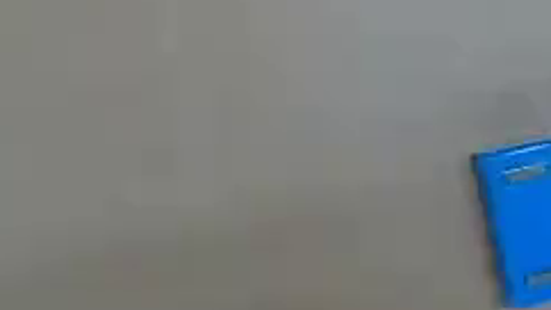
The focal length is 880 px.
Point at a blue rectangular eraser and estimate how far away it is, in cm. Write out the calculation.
Pixel: (520, 178)
Endpoints: (514, 148), (547, 301)
Apparent span = sqrt((547 - 514)**2 + (301 - 148)**2) = 157 px
Physical span ~ 10.8 cm
Distance = focal length * physical span / apparent span = 880 * 10.8 / 157 = 60.5 cm
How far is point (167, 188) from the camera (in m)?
0.624
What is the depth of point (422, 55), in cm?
62.0
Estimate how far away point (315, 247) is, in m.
0.628
